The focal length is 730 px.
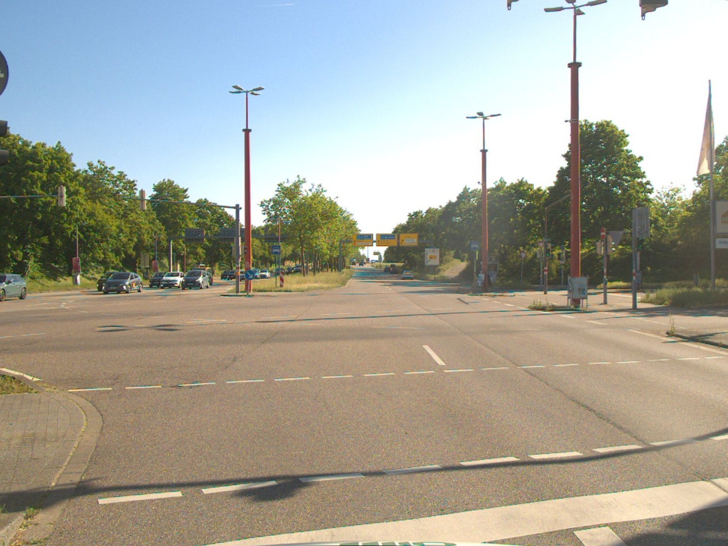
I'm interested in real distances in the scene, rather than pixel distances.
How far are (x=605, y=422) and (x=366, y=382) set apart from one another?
3.73m

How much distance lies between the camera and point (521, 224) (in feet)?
247

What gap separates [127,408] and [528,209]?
67499mm

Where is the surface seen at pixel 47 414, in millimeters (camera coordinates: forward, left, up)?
(8039, 3467, -1479)

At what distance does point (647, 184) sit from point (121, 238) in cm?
5341

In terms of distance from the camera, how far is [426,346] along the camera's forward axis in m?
15.2

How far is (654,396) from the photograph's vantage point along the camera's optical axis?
368 inches

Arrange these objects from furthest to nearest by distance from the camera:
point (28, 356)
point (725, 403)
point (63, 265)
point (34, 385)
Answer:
point (63, 265), point (28, 356), point (34, 385), point (725, 403)

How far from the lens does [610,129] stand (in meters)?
66.4

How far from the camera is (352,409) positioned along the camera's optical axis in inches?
333

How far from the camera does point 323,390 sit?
980 cm

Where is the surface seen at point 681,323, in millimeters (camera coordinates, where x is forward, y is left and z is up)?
(21698, -9338, -1427)

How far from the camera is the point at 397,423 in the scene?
7.64 m

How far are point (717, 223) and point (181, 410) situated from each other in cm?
3296

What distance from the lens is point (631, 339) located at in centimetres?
1709

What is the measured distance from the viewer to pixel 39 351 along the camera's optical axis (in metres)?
13.9

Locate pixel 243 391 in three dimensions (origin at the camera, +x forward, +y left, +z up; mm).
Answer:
(9637, 1585, -1479)

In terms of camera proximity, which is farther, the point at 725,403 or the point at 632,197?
the point at 632,197

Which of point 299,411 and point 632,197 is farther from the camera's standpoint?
point 632,197

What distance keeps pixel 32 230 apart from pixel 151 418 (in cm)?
6665

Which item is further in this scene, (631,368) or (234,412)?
(631,368)

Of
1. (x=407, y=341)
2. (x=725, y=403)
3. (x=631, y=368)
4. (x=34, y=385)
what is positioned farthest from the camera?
(x=407, y=341)

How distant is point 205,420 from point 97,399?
2025mm
